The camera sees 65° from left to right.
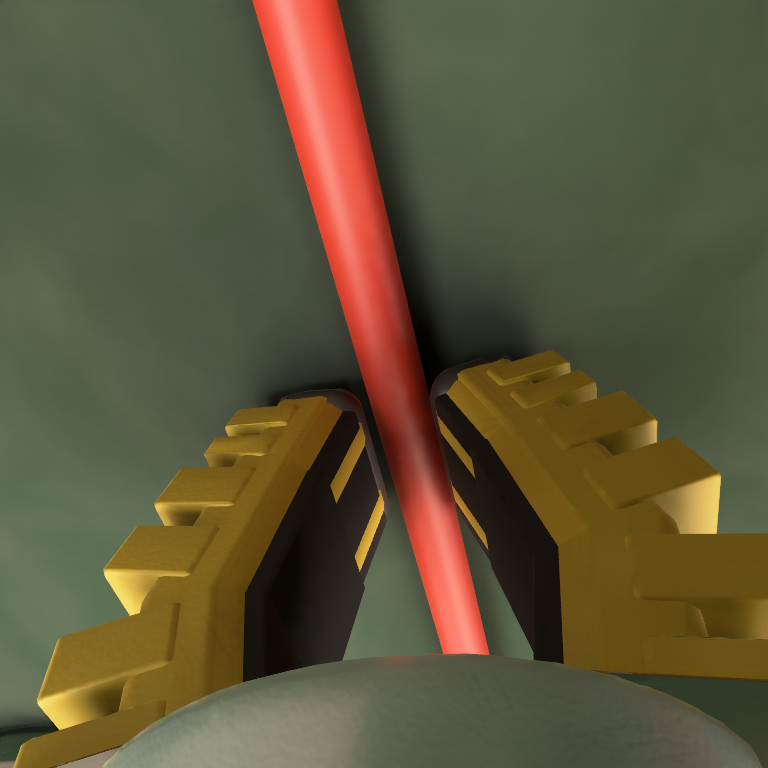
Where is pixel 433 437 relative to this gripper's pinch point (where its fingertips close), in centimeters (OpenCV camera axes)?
(0.5, -0.7, 0.1)

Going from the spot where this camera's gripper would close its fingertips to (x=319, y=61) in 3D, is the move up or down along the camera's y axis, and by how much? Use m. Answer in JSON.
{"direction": "up", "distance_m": 0.061}

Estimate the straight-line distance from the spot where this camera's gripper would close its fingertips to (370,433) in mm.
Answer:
15

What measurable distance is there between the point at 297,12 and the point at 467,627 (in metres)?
0.127

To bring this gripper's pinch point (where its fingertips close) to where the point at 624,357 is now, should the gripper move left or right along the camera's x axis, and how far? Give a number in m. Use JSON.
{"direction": "right", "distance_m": 0.042}

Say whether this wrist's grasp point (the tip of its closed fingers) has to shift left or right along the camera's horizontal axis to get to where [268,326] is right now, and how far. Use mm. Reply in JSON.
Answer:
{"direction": "left", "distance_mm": 27}

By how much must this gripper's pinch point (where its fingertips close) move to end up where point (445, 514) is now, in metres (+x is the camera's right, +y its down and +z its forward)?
(0.008, 0.010, 0.009)

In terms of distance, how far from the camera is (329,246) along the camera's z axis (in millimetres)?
98

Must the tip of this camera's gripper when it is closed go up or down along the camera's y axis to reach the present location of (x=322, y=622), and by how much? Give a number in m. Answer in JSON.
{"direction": "down", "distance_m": 0.020}

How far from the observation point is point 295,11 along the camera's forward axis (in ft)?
0.263

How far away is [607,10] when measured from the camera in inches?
3.54

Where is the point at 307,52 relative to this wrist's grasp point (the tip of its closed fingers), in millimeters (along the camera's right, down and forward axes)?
(-15, -62, -34)

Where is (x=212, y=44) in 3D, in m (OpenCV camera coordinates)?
(-0.026, -0.052, 0.092)

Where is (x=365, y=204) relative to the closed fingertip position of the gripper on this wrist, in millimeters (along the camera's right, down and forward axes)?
(-8, -45, -23)

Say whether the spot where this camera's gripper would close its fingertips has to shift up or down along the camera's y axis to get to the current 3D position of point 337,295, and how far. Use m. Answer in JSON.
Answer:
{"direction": "up", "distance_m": 0.033}

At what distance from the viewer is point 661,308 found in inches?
4.48

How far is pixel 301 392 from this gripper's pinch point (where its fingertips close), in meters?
0.026

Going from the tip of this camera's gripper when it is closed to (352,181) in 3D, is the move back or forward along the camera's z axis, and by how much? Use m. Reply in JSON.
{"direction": "back", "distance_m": 0.026}
